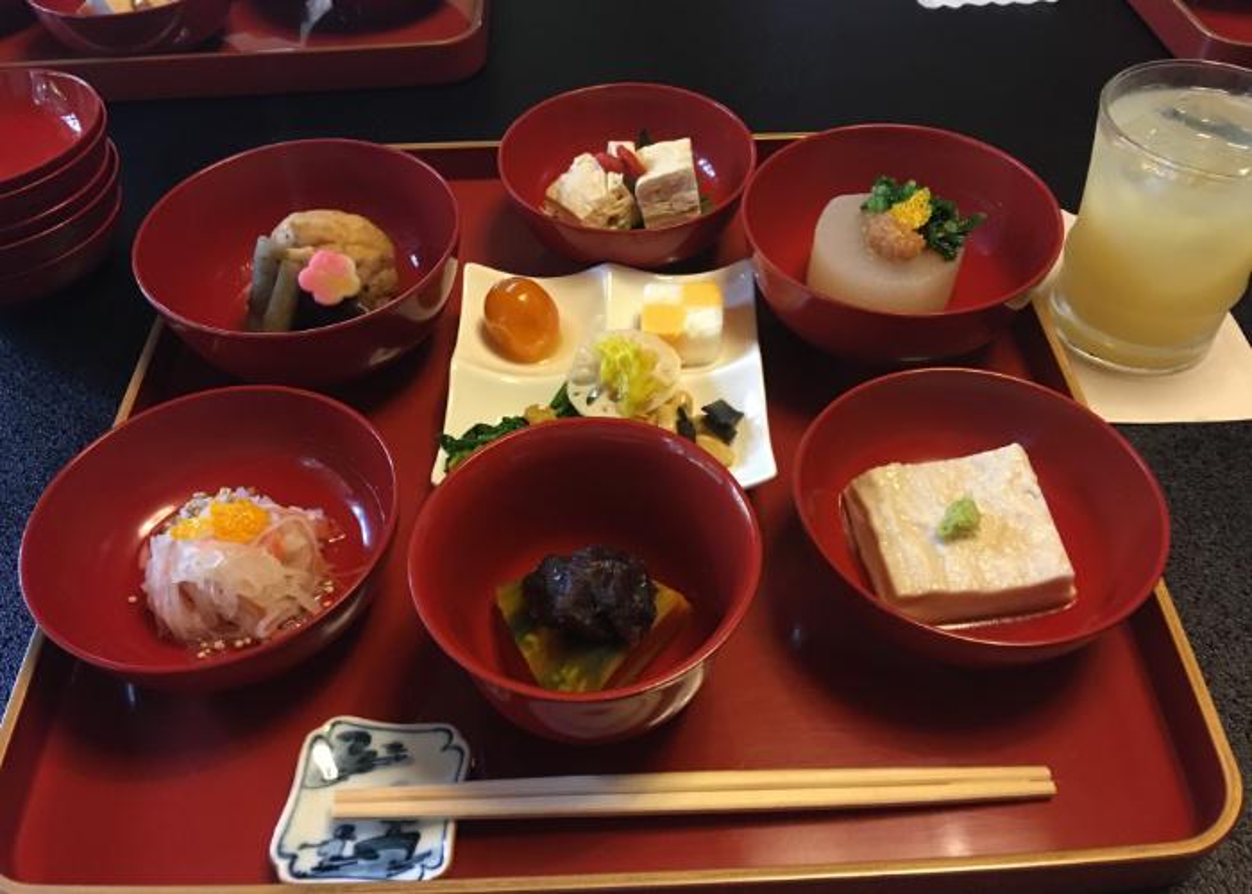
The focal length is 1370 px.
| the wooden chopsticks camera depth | 41.0 cm |
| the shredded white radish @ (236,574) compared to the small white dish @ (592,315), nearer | the shredded white radish |
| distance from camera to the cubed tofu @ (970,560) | 45.2 cm |
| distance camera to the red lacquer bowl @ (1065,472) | 49.4 cm |
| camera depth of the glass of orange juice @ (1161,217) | 51.1 cm |
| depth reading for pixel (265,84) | 71.7 cm |
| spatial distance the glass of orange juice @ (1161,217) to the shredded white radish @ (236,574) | 35.7 cm |
